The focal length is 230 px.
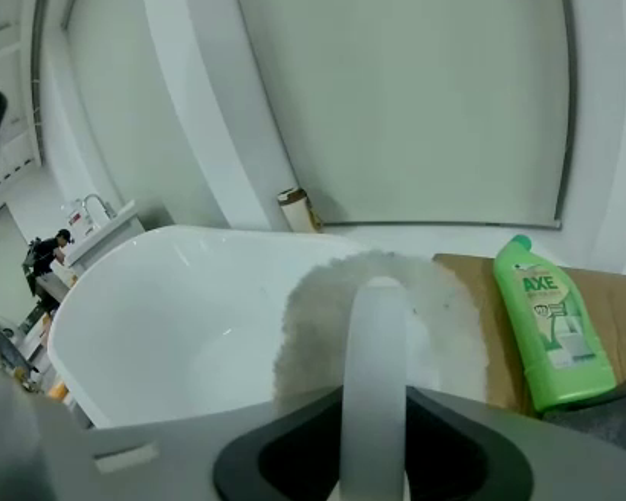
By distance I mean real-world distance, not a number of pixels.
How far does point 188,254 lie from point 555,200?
50.04 inches

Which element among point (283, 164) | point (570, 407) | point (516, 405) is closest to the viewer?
point (570, 407)

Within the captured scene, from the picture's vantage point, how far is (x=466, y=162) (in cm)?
47.6

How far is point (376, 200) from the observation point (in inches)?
27.08

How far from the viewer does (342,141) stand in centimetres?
63.8

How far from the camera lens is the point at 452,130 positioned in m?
0.457

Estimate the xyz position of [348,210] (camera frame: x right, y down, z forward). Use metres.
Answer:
(0.115, -0.135, 0.761)

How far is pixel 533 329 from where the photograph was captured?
0.465 feet

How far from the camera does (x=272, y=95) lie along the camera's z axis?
669mm

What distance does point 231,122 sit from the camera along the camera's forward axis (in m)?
0.617

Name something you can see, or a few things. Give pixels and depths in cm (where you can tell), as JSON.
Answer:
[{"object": "bathtub", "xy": [168, 326], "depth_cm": 100.2}, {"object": "pale handle", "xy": [376, 385]}]

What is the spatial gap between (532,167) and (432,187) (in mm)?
261

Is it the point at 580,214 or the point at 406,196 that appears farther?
the point at 406,196

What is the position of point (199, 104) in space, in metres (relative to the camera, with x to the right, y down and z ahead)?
(-0.337, -0.407, 0.613)

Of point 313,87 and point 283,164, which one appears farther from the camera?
point 283,164

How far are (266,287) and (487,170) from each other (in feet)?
2.491

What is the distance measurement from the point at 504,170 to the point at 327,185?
1.701 feet

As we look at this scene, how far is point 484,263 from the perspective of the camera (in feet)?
0.870
